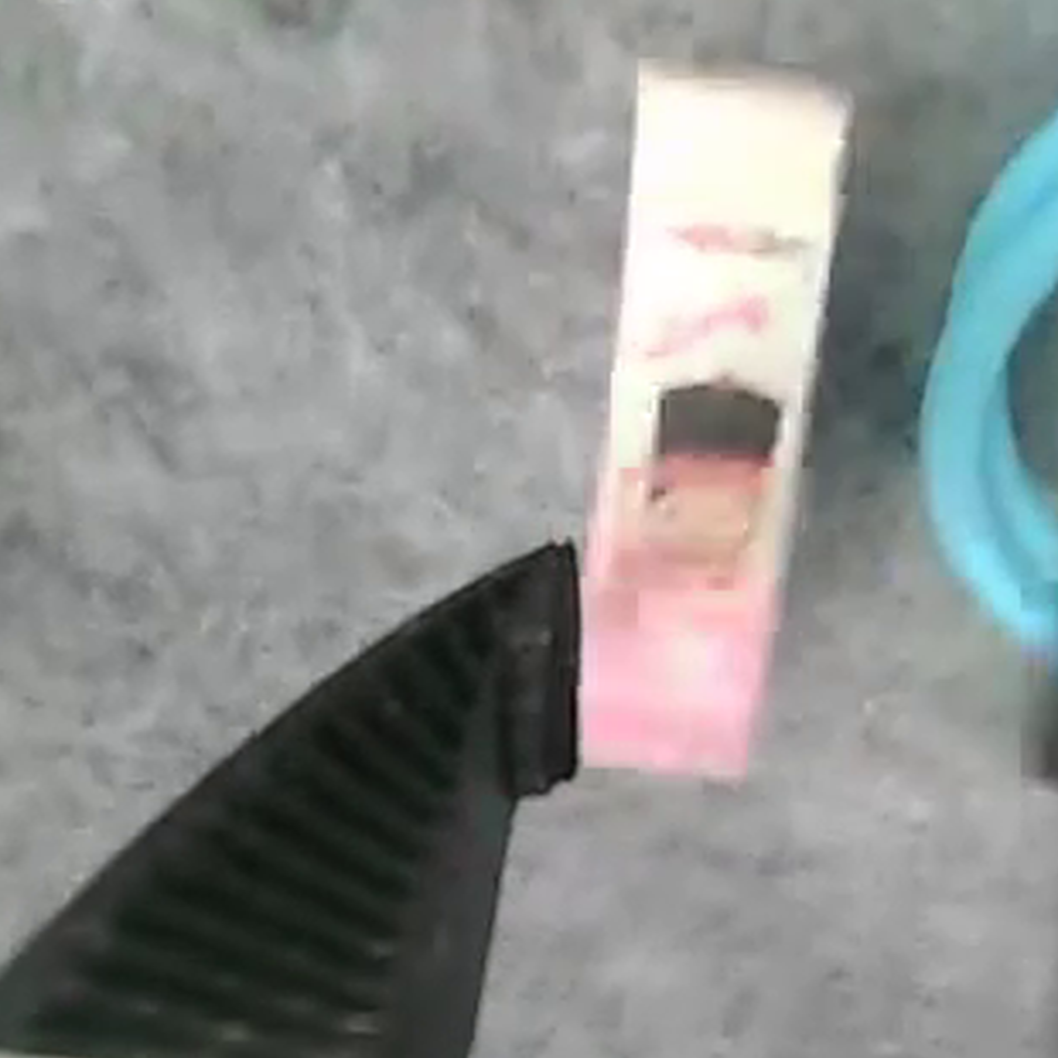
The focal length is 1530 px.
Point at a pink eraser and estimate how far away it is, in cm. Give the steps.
Position in the image: (735, 155)
Endpoints: (608, 412), (804, 434)
Size in pixels = √((804 − 608)² + (434 − 412)²) = 197 px
Real size ≈ 1.5 cm
Distance from the camera = focal length × real size ÷ size in pixels = 1530 × 1.5 ÷ 197 = 11.6 cm
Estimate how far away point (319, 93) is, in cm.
13.5
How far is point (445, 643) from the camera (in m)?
0.117
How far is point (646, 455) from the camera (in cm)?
11.5
